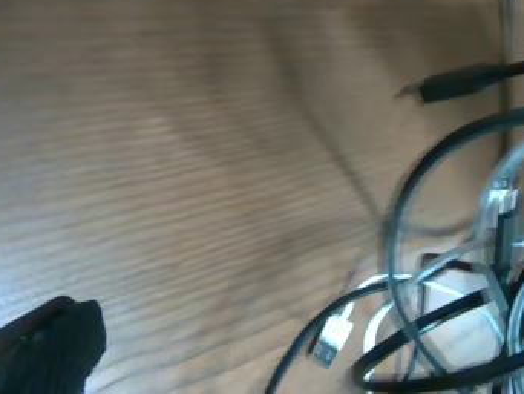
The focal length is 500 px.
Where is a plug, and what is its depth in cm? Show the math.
Pixel: (337, 327)
Opposite edges: (318, 362), (344, 317)
Apparent span = √((344 - 318)² + (362 - 317)²) = 52 px
True span ≈ 2.8 cm
Distance = focal length × true span / apparent span = 500 × 2.8 / 52 = 26.9 cm
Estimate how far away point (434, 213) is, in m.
0.35
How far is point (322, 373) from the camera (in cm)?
28.0
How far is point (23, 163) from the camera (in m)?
0.18
